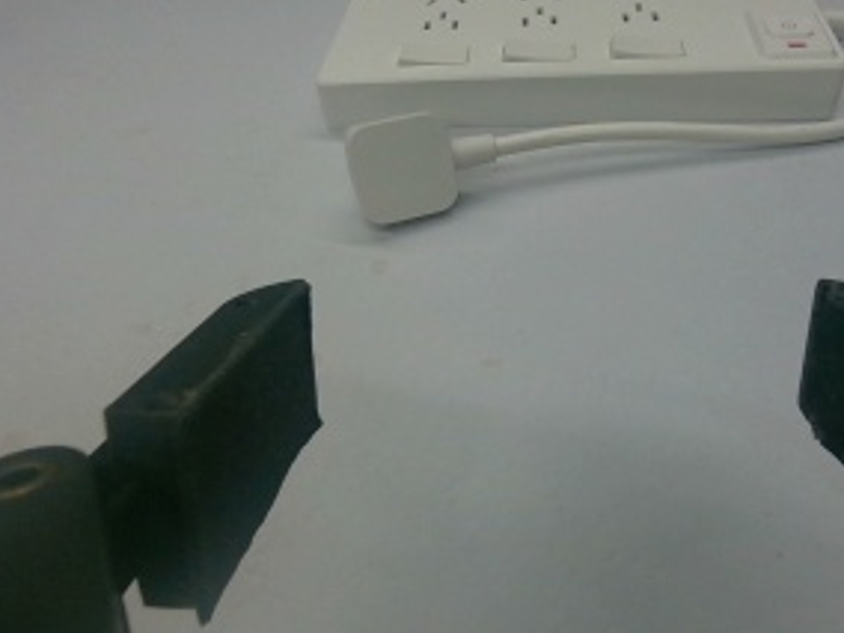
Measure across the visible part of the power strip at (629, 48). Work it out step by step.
True size ≈ 20.9 cm
Edge pixels: (327, 54), (835, 44)
Apparent size = √((835 - 327)² + (54 - 44)²) = 508 px
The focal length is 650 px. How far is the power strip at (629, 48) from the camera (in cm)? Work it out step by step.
Depth = focal length × true size / apparent size = 650 × 20.9 / 508 = 26.7 cm
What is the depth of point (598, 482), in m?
0.17
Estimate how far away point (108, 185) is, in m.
0.27
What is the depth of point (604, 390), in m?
0.19
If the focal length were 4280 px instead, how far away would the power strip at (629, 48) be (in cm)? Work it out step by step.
Depth = focal length × true size / apparent size = 4280 × 20.9 / 508 = 176.1 cm
